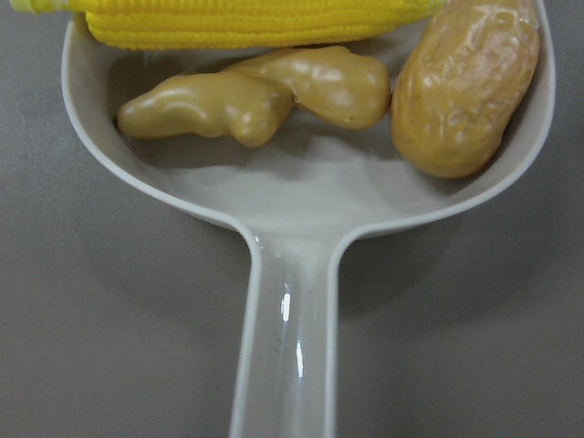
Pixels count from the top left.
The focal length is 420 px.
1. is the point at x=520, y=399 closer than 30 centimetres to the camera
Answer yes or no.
yes
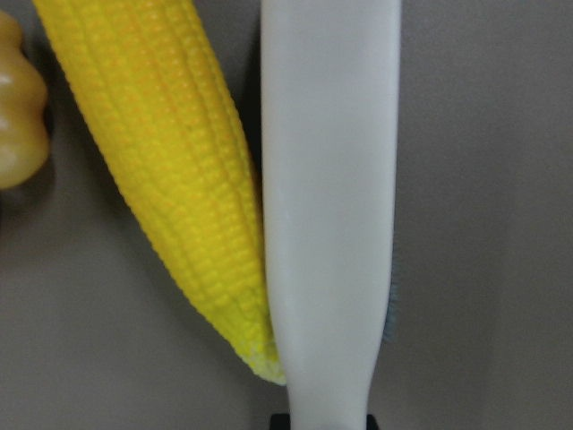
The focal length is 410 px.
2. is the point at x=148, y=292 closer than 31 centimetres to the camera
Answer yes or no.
yes
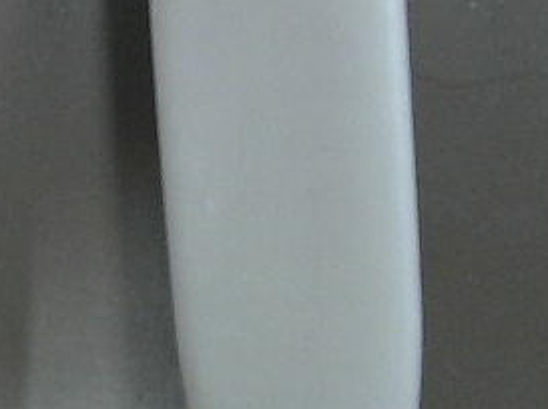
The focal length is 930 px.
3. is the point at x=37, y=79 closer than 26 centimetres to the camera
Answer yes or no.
yes
